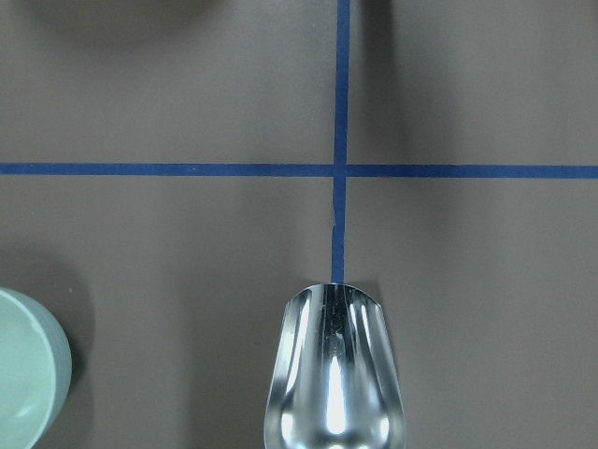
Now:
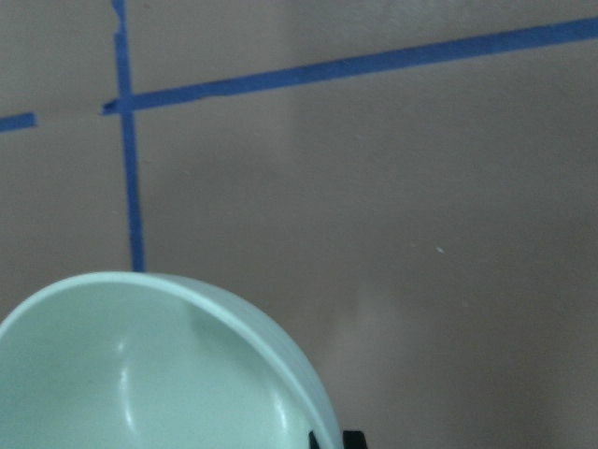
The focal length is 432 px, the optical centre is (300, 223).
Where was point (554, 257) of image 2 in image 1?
[130, 301]
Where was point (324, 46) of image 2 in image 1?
[15, 152]
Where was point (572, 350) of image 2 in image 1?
[134, 358]
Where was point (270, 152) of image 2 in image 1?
out of view
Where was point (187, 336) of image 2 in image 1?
out of view
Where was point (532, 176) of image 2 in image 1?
[123, 251]
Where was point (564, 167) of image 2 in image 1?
[140, 248]
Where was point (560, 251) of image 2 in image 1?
[133, 298]
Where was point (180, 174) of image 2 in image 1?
out of view
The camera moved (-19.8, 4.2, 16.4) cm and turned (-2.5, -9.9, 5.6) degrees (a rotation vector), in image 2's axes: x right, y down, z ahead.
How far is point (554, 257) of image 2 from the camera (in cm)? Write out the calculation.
In image 1: (130, 301)
Lens distortion: small
Corrected for the turn = (130, 301) rotated by (2.5, 9.9, -5.6) degrees = (219, 290)
Shift in x = 219 - 554 = -335 px
Pixels from centre = 219 - 300 = -81 px
Depth = (focal length × move right - pixels from centre × move ahead) / shift = (432 × (-19.8) - (-81) × 16.4) / (-335) = (-8553.6 - (-1328.4)) / (-335) = -7225.2 / (-335) = 21.6 cm
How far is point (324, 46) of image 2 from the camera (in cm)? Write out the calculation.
In image 1: (15, 152)
Lens distortion: small
Corrected for the turn = (15, 152) rotated by (2.5, 9.9, -5.6) degrees = (105, 162)
Shift in x = 105 - 324 = -219 px
Pixels from centre = 105 - 300 = -195 px
Depth = (focal length × move right - pixels from centre × move ahead) / shift = (432 × (-19.8) - (-195) × 16.4) / (-219) = (-8553.6 - (-3198)) / (-219) = -5355.6 / (-219) = 24.5 cm
